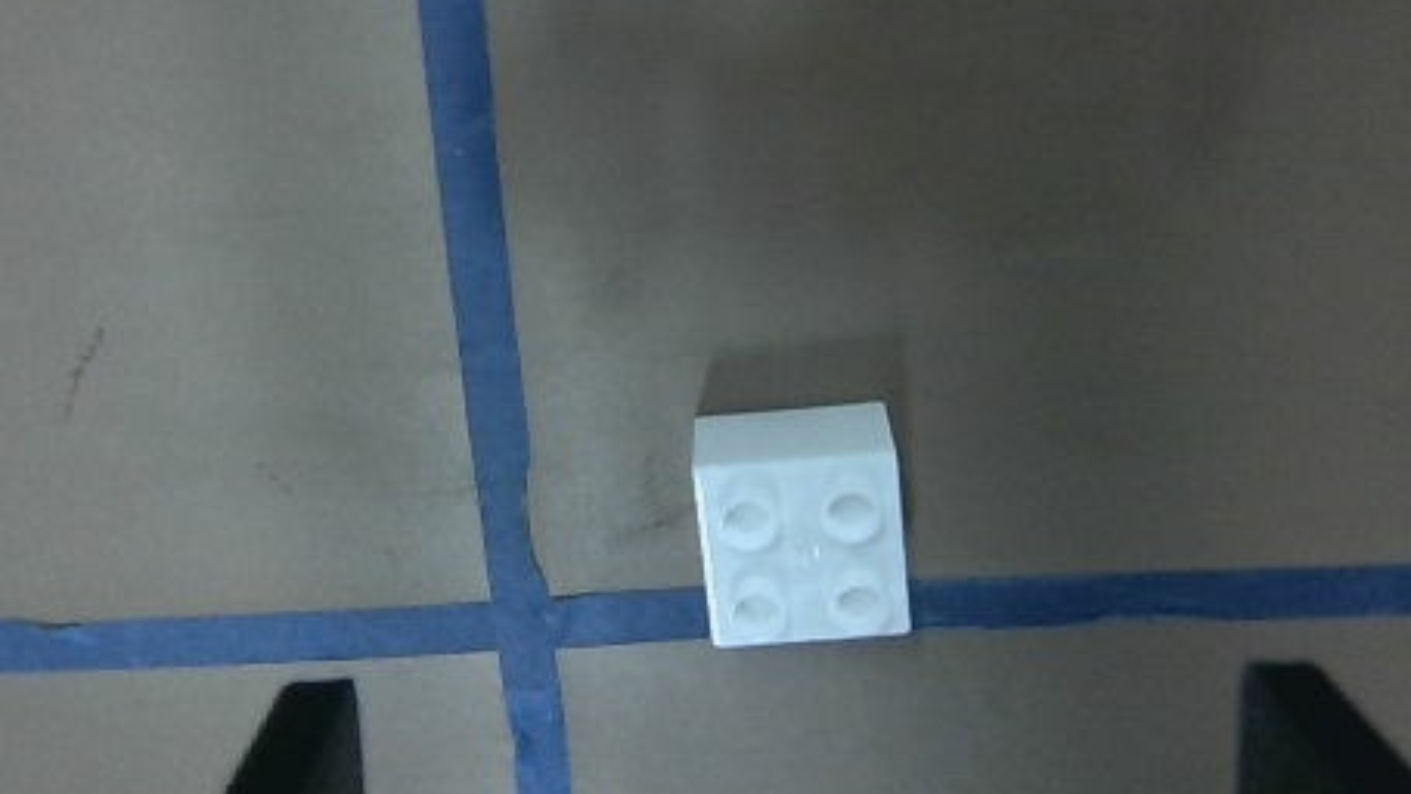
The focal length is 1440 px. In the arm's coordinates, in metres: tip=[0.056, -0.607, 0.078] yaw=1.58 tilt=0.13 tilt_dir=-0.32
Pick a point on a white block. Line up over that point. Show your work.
White block: pixel (798, 485)
Where the gripper would land: (777, 466)
Offset right in the picture ≈ 0.003 m
Offset up in the picture ≈ -0.003 m
Picture right, in the arm's axes = (cos(yaw), sin(yaw)) = (cos(1.58), sin(1.58)) = (-0.009, 1.000)
Picture up, in the arm's axes = (-sin(yaw), cos(yaw)) = (-1.000, -0.009)
Move = offset right × picture right + offset up × picture up = 0.003 × (-0.009, 1.000) + (-0.003) × (-1.000, -0.009) = (0.003, 0.003) m
Target = tip + move = (0.056, -0.607) + (0.003, 0.003) = (0.059, -0.604) m
Distance to move = √(0.003² + 0.003²) = 0.004 m
Lined up already (within 0.02 m)? 0.004 < 0.02, so yes
